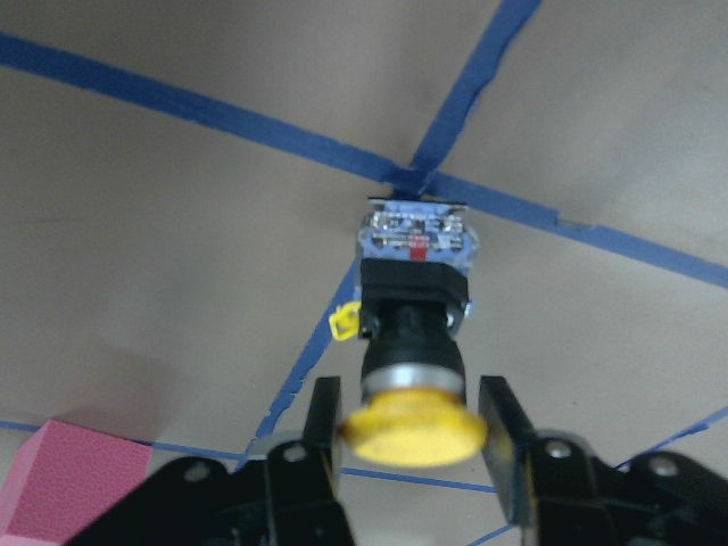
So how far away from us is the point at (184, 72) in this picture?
14.4 centimetres
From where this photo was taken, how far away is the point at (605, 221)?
19.0 centimetres
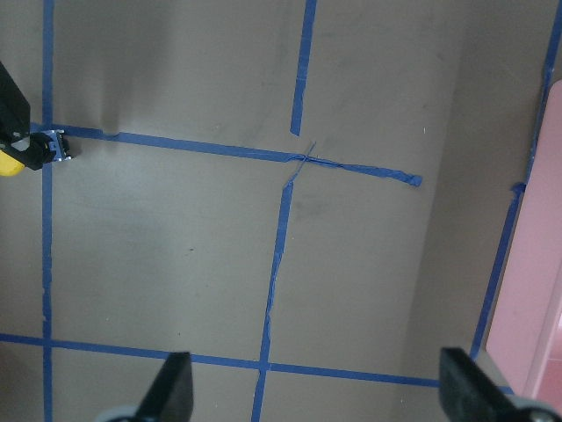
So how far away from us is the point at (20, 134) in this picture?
29.4 centimetres
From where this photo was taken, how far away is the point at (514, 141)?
40.6 centimetres
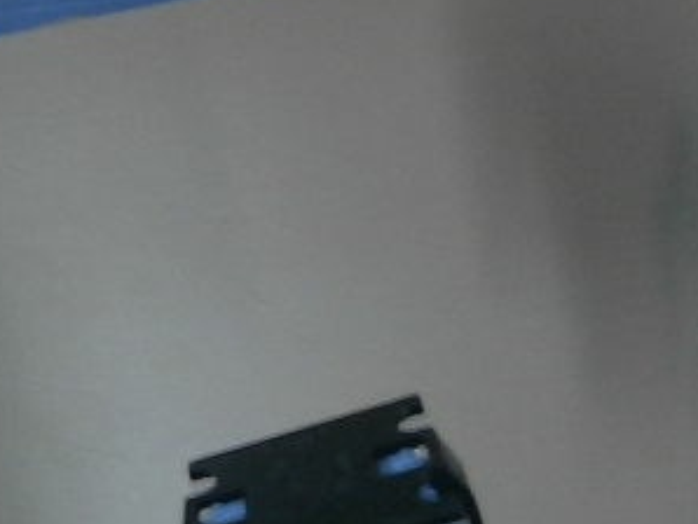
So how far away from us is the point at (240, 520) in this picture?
13.0 centimetres
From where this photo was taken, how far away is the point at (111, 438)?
26.3 centimetres
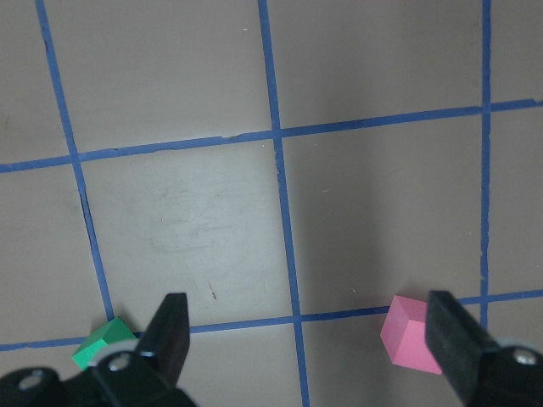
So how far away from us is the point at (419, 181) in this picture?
46.6 centimetres
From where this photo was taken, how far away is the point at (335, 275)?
49.3 centimetres
